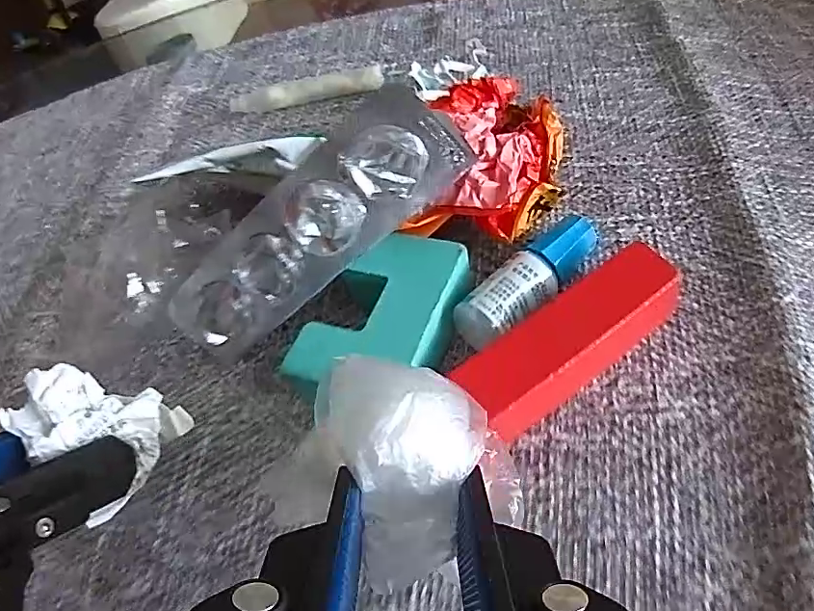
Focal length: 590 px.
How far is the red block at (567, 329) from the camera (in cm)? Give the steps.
Physical size ≈ 2.6 cm
Edges: (547, 302), (601, 375)
Size in the image = √((601 − 547)² + (375 − 302)²) = 91 px
Distance from the camera = focal length × physical size / size in the image = 590 × 2.6 / 91 = 16.9 cm
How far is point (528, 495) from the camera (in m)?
0.158
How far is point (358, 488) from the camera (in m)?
0.112
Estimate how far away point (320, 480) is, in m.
0.121
